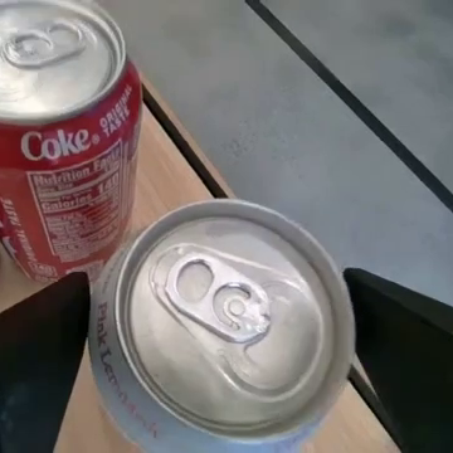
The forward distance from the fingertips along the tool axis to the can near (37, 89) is 15 mm.
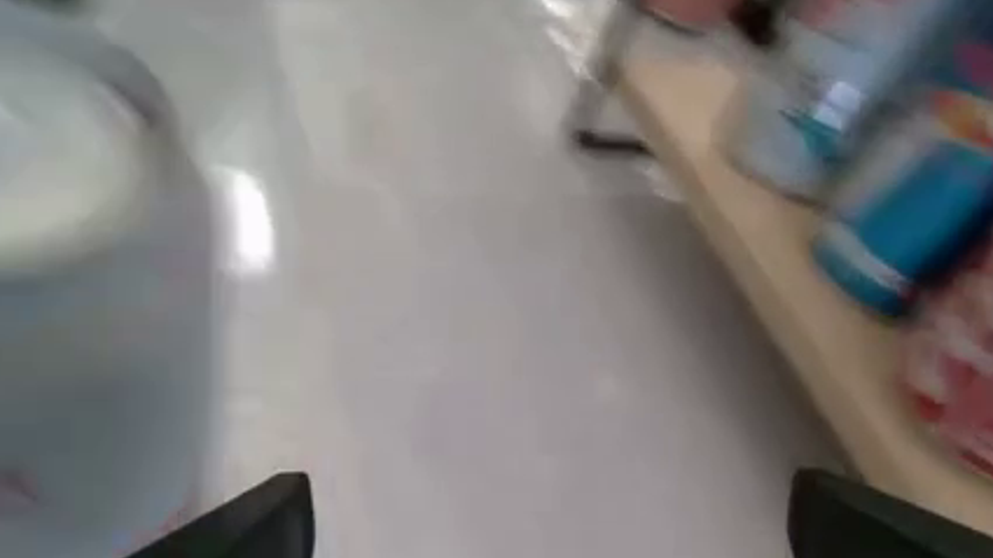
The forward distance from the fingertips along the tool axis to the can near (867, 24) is 175 mm.
